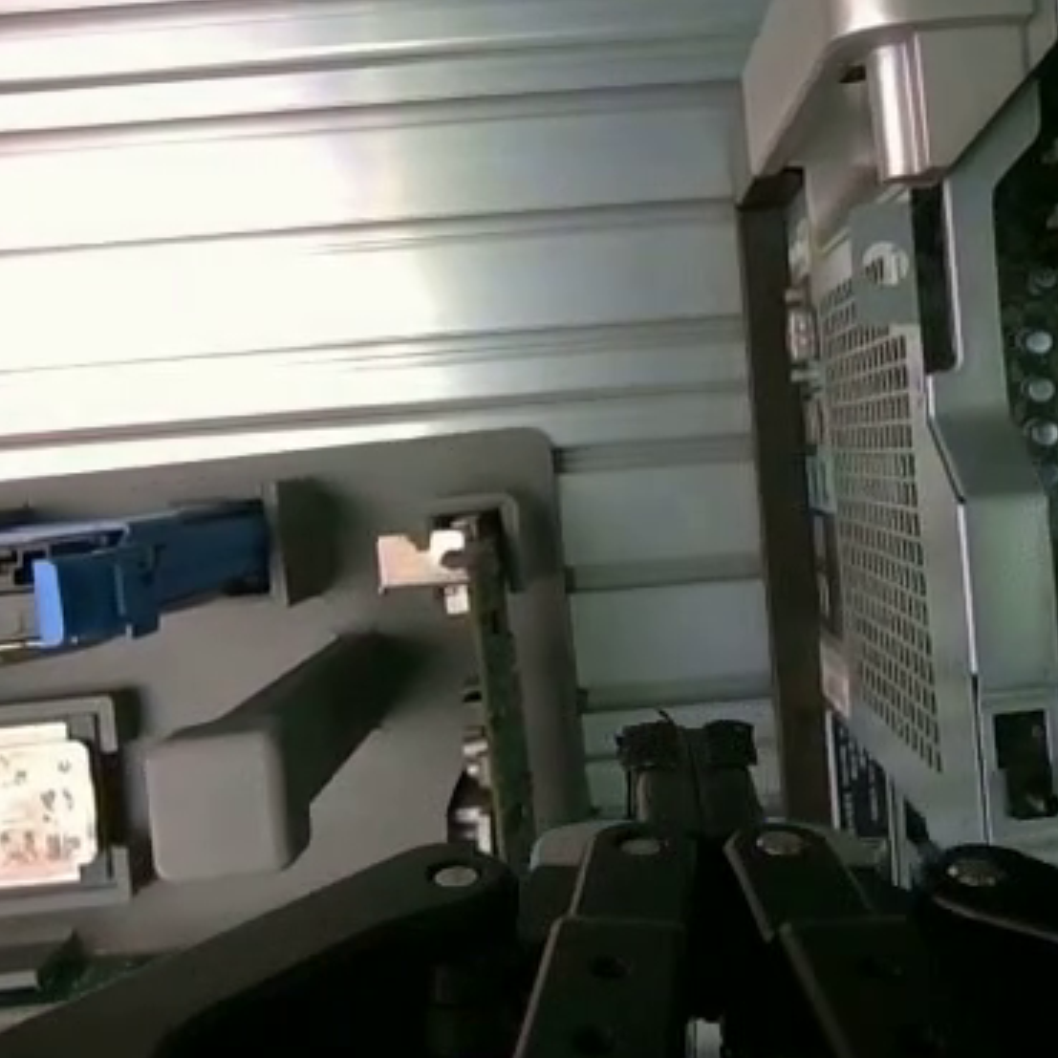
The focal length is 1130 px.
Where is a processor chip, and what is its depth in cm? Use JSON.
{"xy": [21, 784], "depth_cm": 34.6}
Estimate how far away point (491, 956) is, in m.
0.098
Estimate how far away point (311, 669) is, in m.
0.306
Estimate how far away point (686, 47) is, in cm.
37.7
